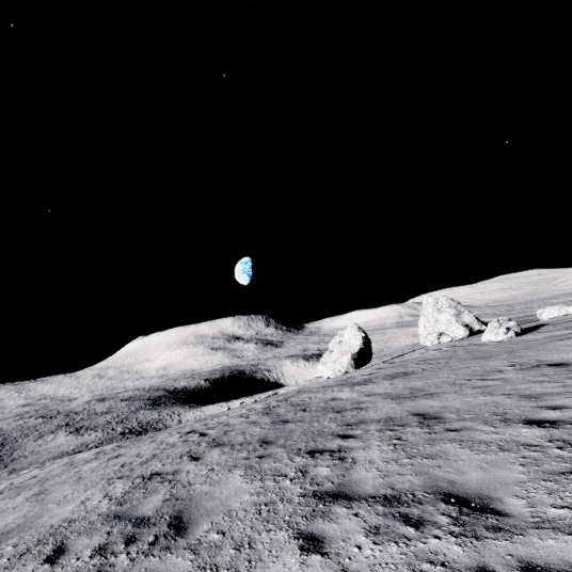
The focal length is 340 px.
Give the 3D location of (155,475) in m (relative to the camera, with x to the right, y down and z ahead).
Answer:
(-3.26, 4.71, 8.25)

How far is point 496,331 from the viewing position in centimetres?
2185

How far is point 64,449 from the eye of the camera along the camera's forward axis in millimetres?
57885

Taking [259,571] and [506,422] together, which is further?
[506,422]

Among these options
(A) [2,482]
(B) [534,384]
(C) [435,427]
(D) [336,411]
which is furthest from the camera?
(A) [2,482]

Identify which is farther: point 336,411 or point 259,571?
point 336,411

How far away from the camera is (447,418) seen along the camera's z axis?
7825 millimetres

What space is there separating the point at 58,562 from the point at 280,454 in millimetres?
4375

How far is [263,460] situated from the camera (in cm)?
759

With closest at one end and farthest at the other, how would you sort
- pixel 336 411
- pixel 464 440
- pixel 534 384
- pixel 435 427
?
pixel 464 440 → pixel 435 427 → pixel 534 384 → pixel 336 411

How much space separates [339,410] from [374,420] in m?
2.77

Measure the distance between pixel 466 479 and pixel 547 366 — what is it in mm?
8377

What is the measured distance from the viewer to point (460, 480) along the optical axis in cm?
486

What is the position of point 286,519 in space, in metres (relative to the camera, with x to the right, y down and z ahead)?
(-0.01, 3.29, 4.82)

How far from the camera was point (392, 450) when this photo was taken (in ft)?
21.4

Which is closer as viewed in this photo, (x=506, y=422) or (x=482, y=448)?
(x=482, y=448)

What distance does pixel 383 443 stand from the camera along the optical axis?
23.0 ft

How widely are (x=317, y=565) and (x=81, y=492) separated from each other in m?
7.46

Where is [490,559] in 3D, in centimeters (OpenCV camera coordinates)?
(187, 254, 330)

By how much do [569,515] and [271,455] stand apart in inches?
217

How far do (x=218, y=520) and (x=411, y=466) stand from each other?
3159 mm

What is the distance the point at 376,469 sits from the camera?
5.86 m

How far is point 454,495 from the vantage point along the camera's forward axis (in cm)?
452
